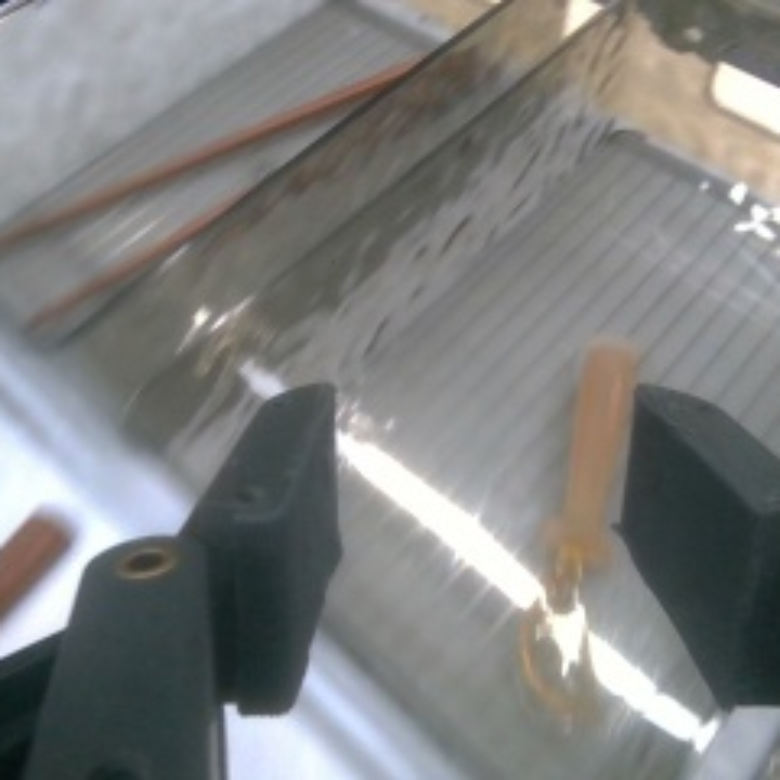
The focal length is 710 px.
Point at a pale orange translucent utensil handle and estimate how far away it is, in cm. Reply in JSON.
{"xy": [580, 541], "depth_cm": 23.6}
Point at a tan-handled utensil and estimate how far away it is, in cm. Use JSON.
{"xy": [554, 648], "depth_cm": 22.1}
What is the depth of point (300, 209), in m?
0.23
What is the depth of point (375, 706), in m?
0.21
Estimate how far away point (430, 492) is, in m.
0.25
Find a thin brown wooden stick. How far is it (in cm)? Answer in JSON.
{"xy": [290, 118], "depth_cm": 33.8}
